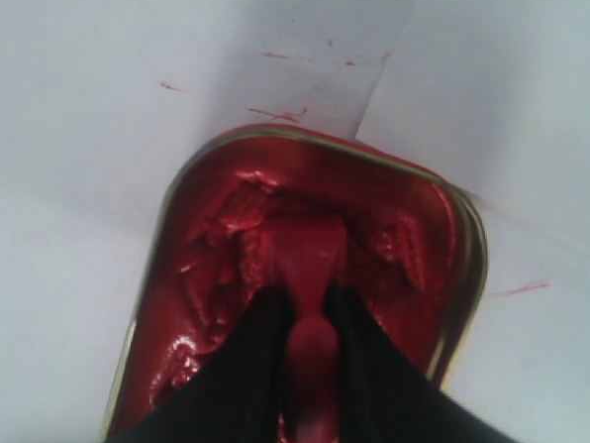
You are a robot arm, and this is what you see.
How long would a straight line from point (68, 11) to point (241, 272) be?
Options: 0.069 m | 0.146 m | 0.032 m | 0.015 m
0.069 m
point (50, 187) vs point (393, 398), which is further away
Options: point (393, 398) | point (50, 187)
point (50, 187)
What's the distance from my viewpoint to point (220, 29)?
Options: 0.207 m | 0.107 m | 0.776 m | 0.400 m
0.107 m
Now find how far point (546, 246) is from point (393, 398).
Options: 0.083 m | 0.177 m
0.083 m
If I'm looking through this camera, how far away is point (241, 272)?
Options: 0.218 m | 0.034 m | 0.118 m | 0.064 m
0.118 m
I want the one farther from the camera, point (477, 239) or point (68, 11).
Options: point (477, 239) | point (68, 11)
point (477, 239)
